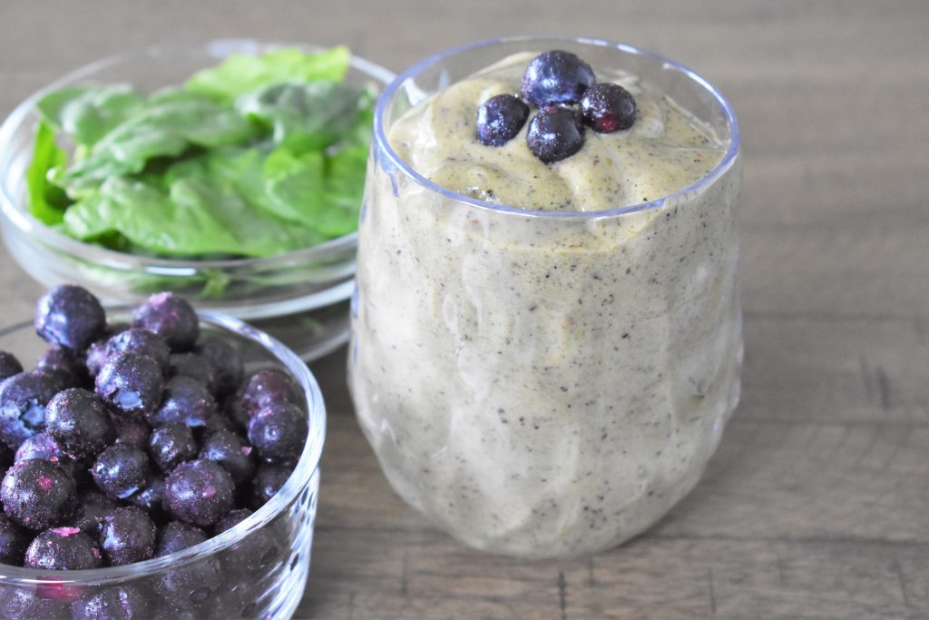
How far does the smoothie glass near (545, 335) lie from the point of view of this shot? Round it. ~32 cm
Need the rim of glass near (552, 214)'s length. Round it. ~7 cm
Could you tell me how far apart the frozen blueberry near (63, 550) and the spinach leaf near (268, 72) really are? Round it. ~19 cm
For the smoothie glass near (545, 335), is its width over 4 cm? yes
